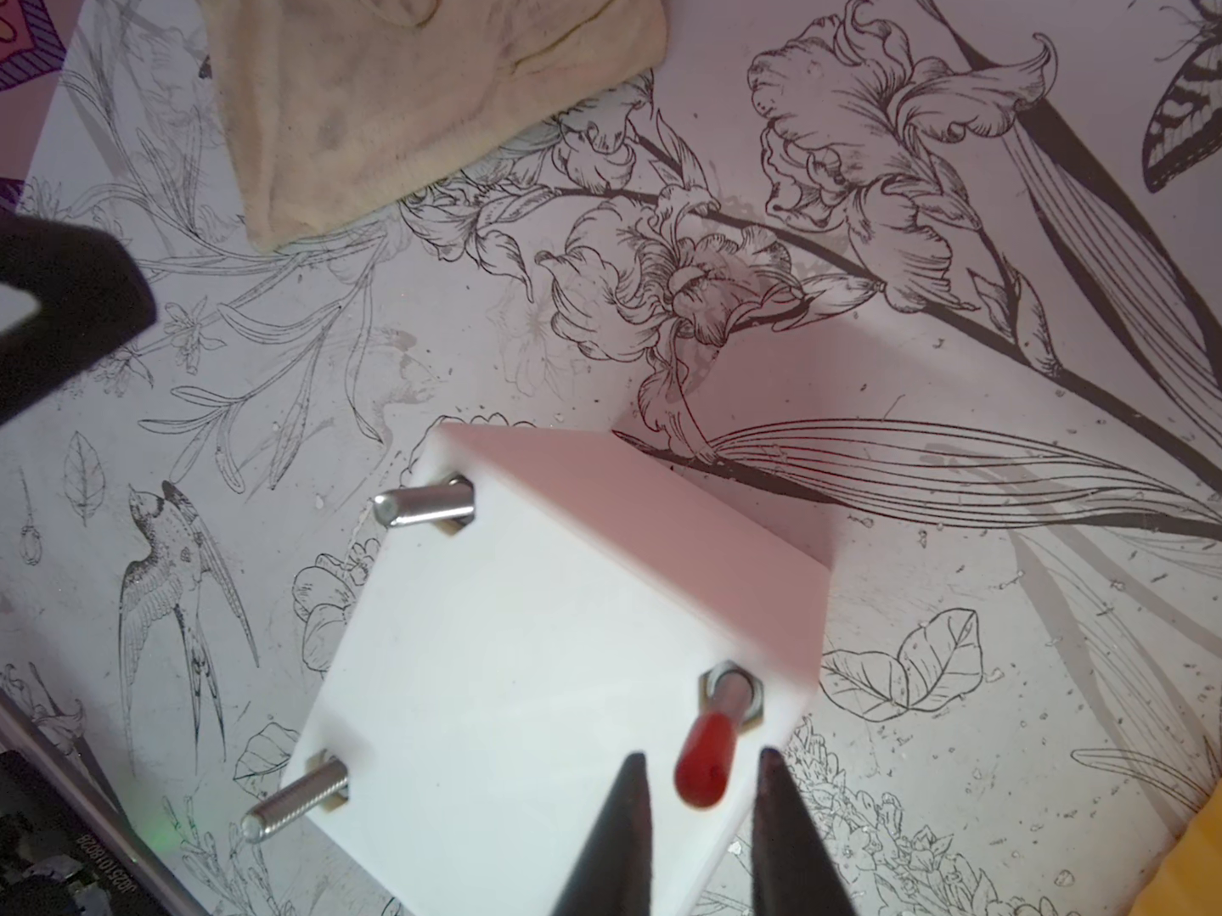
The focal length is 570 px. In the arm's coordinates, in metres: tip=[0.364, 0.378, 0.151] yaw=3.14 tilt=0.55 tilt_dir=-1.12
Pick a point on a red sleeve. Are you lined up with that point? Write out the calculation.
Red sleeve: pixel (703, 769)
Going straight down, the gripper lands at: (701, 788)
Offset right in the image ≈ 0.000 m
Offset up in the image ≈ 0.004 m
Image right, in the arm's axes = (cos(yaw), sin(yaw)) = (cos(3.14), sin(3.14)) = (-1.000, 0.002)
Image up, in the arm's axes = (-sin(yaw), cos(yaw)) = (-0.002, -1.000)
Move = offset right × image right + offset up × image up = 0.000 × (-1.000, 0.002) + 0.004 × (-0.002, -1.000) = (0.000, -0.004) m
Target = tip + move = (0.364, 0.378) + (0.000, -0.004) = (0.364, 0.374) m
Length of the move = √(0.000² + (-0.004)²) = 0.004 m
Lined up (within 0.02 m)? 0.004 < 0.02, so yes
